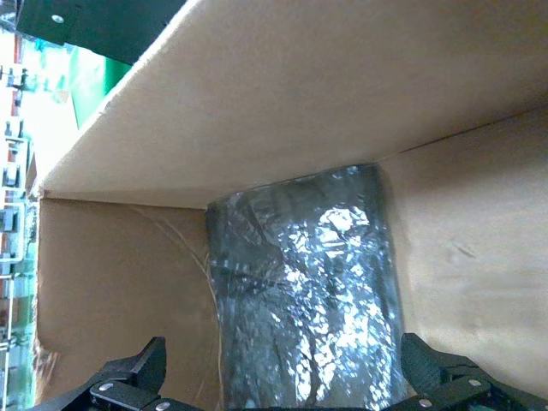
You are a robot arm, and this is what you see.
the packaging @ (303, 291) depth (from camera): 23.3 centimeters.
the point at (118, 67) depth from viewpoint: 75.0 centimeters.
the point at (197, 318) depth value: 28.9 centimeters.
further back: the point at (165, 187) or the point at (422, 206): The point at (165, 187).
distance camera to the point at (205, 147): 17.5 centimeters.
